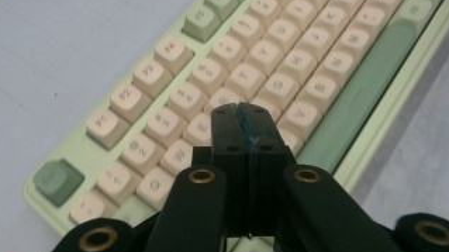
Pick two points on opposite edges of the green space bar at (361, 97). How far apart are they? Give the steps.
Physical span ≈ 1.7 cm
Edges: (345, 87), (373, 105)
Span in pixels = sqrt((373 - 345)^2 + (105 - 87)^2) = 33 px
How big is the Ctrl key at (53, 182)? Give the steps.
Physical span ≈ 1.8 cm
Edges: (42, 194), (70, 167)
Span in pixels = sqrt((70 - 42)^2 + (194 - 167)^2) = 39 px
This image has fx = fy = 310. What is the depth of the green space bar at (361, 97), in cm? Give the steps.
Distance = focal length * physical span / span in pixels = 310 * 1.7 / 33 = 16.0 cm
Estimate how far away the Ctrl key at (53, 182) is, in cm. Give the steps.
Distance = focal length * physical span / span in pixels = 310 * 1.8 / 39 = 14.3 cm
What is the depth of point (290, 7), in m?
0.182
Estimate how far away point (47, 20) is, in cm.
26.6
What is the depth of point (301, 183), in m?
0.076
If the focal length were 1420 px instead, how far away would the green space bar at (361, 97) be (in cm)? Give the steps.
Distance = focal length * physical span / span in pixels = 1420 * 1.7 / 33 = 73.2 cm
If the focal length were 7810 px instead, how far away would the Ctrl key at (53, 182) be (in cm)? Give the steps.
Distance = focal length * physical span / span in pixels = 7810 * 1.8 / 39 = 360.5 cm
